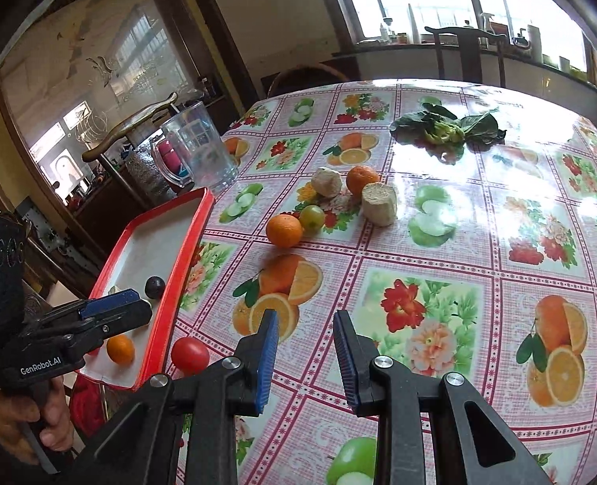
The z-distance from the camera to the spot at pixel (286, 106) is 18.4 inches.
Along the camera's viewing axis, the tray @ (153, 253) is 13.1 inches out.
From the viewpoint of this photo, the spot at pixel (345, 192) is 10.9 inches away.
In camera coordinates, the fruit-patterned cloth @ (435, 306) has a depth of 6.1 inches.
